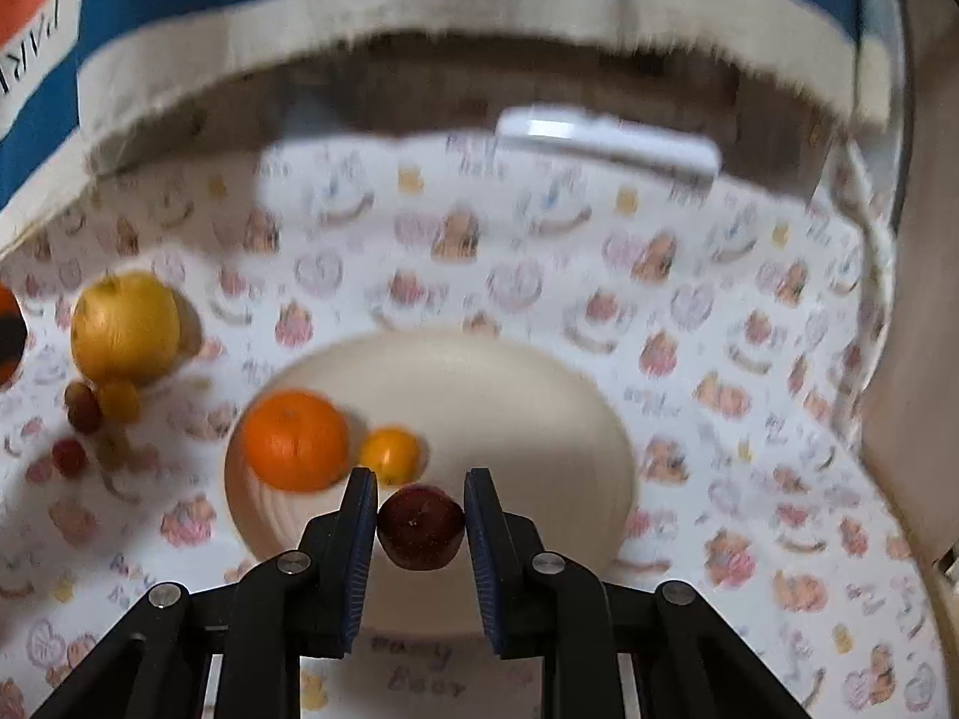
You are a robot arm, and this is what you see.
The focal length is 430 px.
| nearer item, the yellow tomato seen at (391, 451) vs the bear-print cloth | the yellow tomato |
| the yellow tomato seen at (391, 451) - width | 0.027 meters |
